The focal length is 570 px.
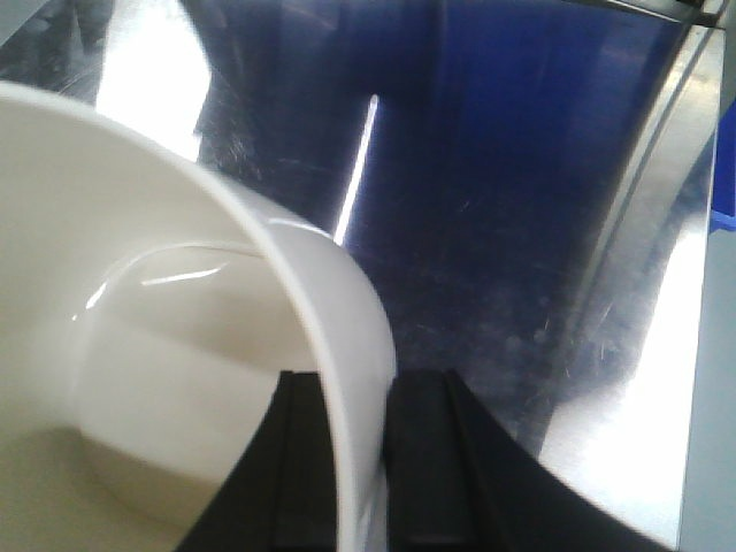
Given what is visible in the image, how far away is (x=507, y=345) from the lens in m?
0.35

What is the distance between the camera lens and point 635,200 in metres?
0.40

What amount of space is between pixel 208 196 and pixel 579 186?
33.4cm

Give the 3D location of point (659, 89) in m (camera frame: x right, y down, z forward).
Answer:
(0.235, -0.136, 0.462)

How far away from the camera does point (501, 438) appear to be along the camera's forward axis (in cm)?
8.8

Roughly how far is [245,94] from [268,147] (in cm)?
7.0

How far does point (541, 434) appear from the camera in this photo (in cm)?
31.6

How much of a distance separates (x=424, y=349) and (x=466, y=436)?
264mm

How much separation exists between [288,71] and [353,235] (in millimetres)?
192

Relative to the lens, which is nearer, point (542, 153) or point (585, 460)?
point (585, 460)

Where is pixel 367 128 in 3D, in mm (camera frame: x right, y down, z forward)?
(0, -104, 457)

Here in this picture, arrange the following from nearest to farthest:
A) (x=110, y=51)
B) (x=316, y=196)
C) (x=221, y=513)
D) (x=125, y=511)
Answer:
(x=221, y=513)
(x=125, y=511)
(x=316, y=196)
(x=110, y=51)

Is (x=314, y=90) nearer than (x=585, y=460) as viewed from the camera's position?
No

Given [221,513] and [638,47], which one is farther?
[638,47]

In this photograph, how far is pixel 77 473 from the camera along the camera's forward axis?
0.16 m

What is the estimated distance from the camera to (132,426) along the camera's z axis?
0.536 feet

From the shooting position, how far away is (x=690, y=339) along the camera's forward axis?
0.34 m

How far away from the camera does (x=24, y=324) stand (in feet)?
0.51

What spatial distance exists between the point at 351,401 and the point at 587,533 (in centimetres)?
3.4

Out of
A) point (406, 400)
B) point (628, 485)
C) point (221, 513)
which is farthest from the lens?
point (628, 485)

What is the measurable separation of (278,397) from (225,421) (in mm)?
76

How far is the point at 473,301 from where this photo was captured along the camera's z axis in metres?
0.36

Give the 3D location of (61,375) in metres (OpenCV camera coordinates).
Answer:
(-0.086, 0.033, 0.162)
